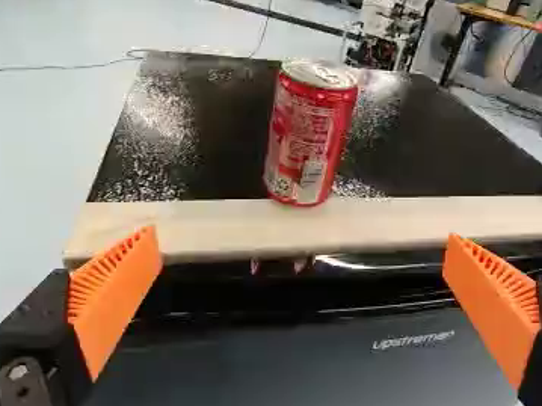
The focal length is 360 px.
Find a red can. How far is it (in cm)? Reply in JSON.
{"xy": [311, 136], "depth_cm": 24.8}
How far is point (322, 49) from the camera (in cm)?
359.2
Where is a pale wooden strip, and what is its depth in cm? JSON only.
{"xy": [429, 221], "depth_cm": 30.1}
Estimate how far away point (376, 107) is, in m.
0.497
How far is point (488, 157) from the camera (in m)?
0.427
